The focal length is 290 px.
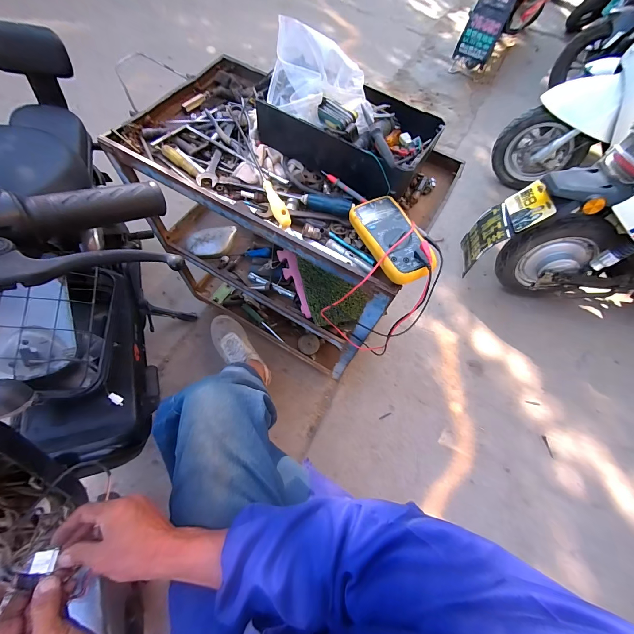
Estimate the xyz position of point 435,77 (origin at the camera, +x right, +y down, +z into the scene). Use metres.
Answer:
(0.773, -1.565, 1.916)

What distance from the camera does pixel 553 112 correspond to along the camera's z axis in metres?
1.16

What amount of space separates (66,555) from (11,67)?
1.10 m

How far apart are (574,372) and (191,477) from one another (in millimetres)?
1372

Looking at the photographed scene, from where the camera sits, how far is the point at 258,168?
0.57 metres

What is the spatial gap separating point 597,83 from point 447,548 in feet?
5.33

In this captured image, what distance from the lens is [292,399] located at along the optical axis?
1062 millimetres

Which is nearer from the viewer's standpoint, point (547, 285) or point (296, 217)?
point (296, 217)

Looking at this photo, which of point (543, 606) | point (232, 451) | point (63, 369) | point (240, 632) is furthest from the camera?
point (63, 369)

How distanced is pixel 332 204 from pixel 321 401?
74.0cm

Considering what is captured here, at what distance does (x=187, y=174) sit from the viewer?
23.60 inches

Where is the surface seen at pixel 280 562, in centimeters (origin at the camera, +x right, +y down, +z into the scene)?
(-4.0, 27.1, 32.4)

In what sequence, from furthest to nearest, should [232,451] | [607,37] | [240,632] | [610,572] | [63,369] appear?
[607,37], [610,572], [63,369], [232,451], [240,632]

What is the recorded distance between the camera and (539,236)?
103.9 centimetres

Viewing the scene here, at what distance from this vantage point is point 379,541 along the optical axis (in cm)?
30.1

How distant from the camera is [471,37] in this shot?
163.9 centimetres

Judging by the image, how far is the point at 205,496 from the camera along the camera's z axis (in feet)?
1.31

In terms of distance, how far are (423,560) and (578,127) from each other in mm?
1615

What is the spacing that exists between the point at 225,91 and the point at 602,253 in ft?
4.07

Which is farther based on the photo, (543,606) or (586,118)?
(586,118)

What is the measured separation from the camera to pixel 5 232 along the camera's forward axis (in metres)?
0.24

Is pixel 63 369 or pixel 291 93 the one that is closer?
pixel 291 93

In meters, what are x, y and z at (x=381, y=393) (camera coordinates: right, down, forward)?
(0.242, 0.285, 1.094)
